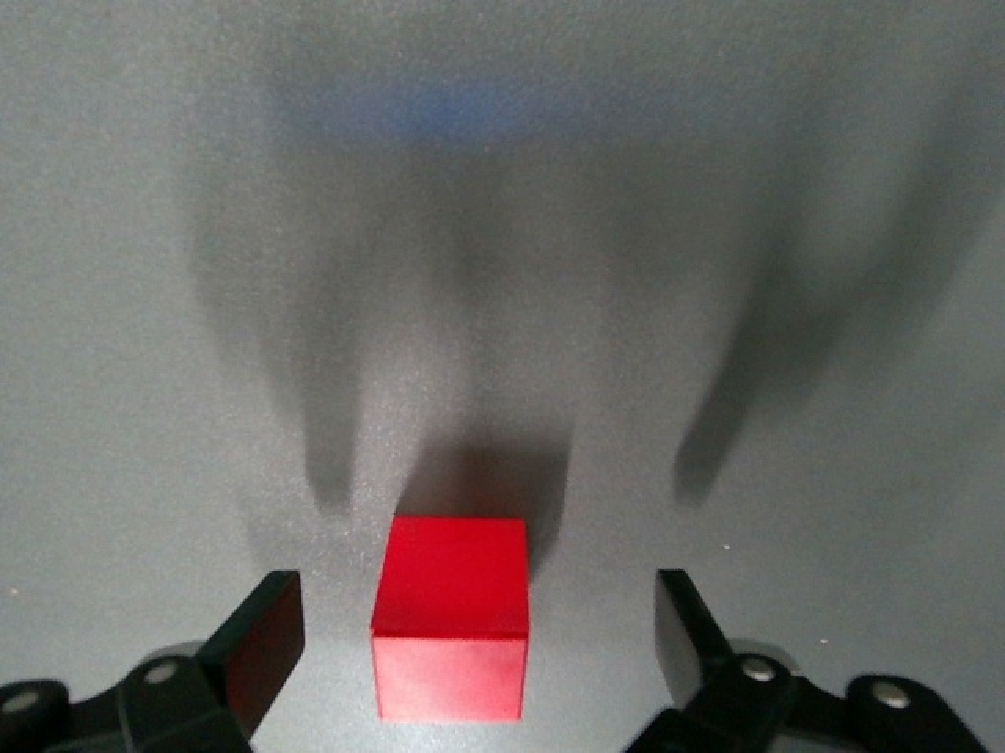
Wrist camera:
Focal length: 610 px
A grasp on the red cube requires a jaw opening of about 0.03 metres.
